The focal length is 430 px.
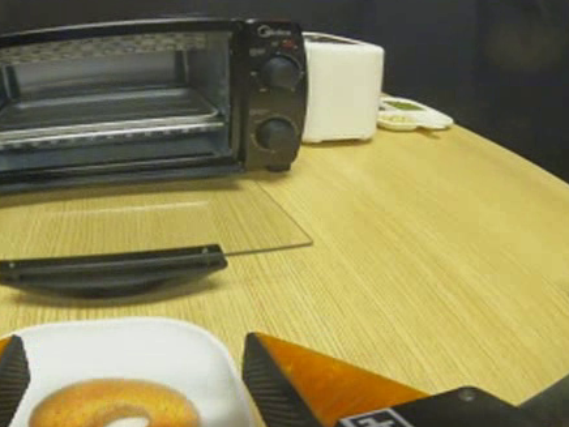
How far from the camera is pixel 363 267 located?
0.33 meters

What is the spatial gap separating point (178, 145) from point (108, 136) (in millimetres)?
69

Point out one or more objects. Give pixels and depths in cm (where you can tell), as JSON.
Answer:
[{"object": "white appliance", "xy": [343, 89], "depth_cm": 50.4}, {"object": "bagel", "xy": [114, 425], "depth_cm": 17.8}, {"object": "wooden table", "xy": [437, 260], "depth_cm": 34.9}, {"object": "toaster oven", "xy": [106, 103]}, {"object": "white plate", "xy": [189, 358], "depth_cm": 22.5}]

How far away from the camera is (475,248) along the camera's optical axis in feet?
1.22

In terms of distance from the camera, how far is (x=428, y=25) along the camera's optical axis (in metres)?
0.90

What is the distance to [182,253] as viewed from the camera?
25.2 centimetres

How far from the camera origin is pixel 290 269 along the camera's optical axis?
317 millimetres

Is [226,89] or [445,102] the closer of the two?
[226,89]

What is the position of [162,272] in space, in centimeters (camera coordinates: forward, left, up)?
(24.9, 7.2, -4.1)

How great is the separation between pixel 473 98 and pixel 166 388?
1125 mm

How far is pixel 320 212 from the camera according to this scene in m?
0.40

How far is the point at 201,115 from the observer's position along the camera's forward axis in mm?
400

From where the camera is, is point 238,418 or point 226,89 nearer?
point 238,418

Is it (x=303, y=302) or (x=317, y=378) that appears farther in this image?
(x=303, y=302)

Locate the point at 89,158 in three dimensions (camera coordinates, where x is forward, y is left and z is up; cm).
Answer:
(36.8, 18.1, 6.0)

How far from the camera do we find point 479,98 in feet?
3.44

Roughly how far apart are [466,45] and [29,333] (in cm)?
114.3

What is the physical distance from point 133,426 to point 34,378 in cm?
6.6
